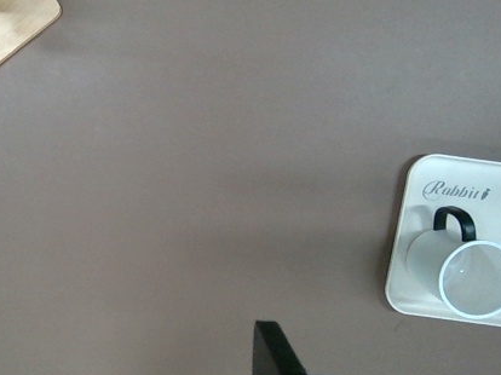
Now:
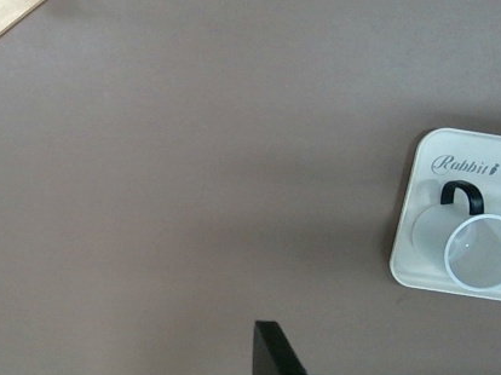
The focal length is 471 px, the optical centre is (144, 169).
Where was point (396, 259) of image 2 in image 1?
[391, 286]
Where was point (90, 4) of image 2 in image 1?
[80, 39]
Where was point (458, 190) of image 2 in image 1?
[449, 216]
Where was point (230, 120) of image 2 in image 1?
[221, 150]
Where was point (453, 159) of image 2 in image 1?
[444, 184]
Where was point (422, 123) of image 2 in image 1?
[412, 149]
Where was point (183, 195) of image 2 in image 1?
[176, 225]
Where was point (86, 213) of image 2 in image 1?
[79, 245]
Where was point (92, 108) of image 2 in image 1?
[84, 140]
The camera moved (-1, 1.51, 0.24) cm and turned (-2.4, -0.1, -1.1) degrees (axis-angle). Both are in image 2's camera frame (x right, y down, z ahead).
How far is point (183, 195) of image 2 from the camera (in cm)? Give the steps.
Match in image 1: (176, 225)
Lens distortion: small
With the camera's turn undone = (176, 225) rotated by (2.4, 0.1, 1.1) degrees = (176, 206)
Parallax in y = 206 − 195 = 11 px
Pixels from centre = 206 − 169 = 37 px
Depth = (focal length × move down − pixels from centre × move ahead) ÷ parallax = (471 × 1.51 − 37 × 0.24) ÷ 11 = (711.21 − 8.88) ÷ 11 = 702.33 ÷ 11 = 63.8 cm
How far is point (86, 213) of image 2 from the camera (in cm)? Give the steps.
Match in image 1: (79, 245)
Lens distortion: small
With the camera's turn undone = (79, 245) rotated by (2.4, 0.1, 1.1) degrees = (79, 224)
Parallax in y = 224 − 213 = 11 px
Pixels from centre = 224 − 169 = 55 px
Depth = (focal length × move down − pixels from centre × move ahead) ÷ parallax = (471 × 1.51 − 55 × 0.24) ÷ 11 = (711.21 − 13.2) ÷ 11 = 698.01 ÷ 11 = 63.5 cm
